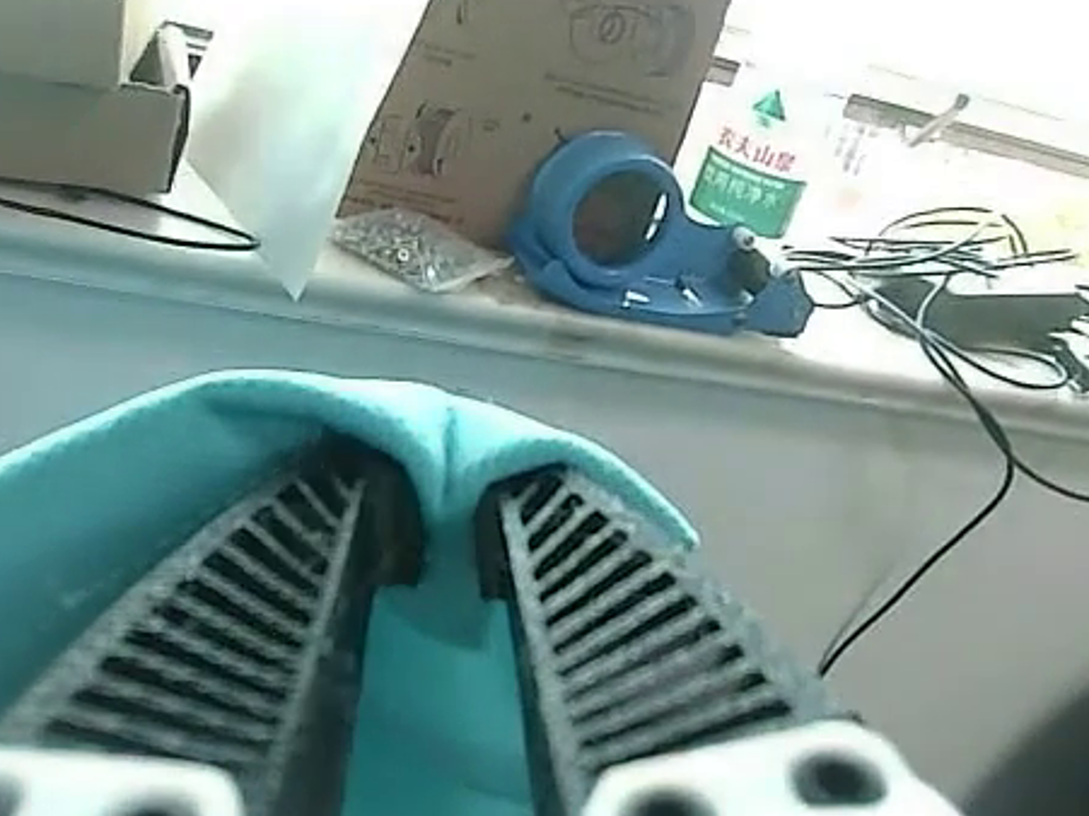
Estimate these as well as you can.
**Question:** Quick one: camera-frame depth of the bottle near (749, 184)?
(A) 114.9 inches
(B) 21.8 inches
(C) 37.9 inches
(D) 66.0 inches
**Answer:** (B)

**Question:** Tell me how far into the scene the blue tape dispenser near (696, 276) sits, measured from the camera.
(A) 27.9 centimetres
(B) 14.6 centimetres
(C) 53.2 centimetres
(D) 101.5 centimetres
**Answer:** (C)

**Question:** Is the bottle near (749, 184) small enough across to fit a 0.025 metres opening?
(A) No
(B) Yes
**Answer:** (A)

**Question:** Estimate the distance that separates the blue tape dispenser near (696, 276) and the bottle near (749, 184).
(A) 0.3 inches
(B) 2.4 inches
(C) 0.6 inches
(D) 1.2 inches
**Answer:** (B)

